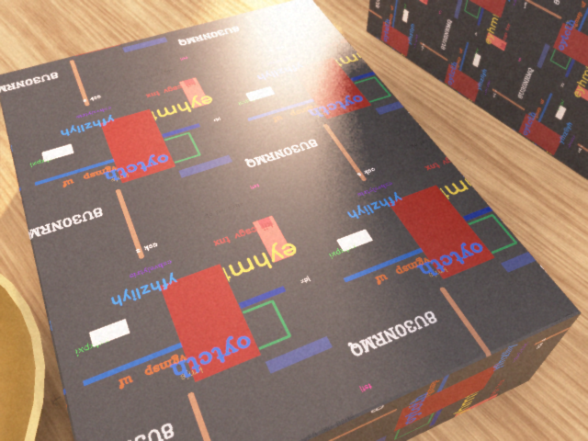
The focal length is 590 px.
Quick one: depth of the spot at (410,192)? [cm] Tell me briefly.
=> The depth at the spot at (410,192) is 23 cm.
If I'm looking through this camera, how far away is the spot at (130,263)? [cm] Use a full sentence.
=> The spot at (130,263) appears at a camera distance of 21 cm.
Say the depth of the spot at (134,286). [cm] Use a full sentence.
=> Seen from the camera, the spot at (134,286) lies at a depth of 20 cm.
